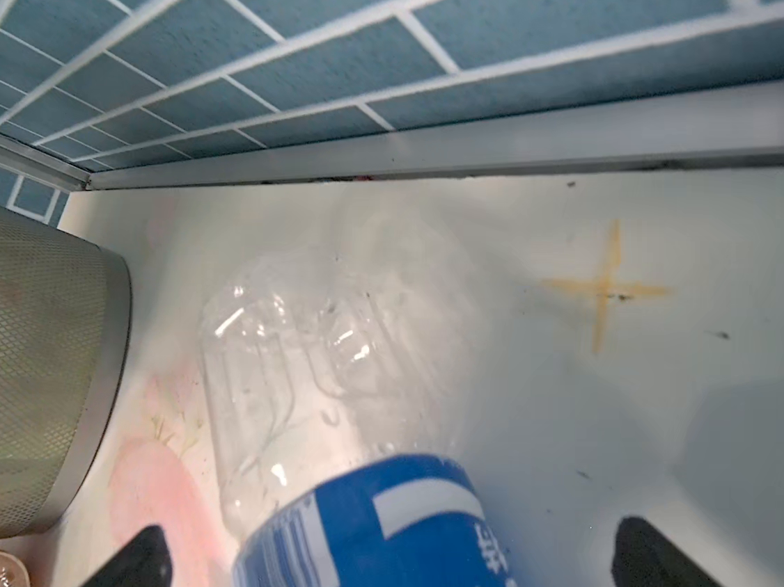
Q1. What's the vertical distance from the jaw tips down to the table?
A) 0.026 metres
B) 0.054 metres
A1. B) 0.054 metres

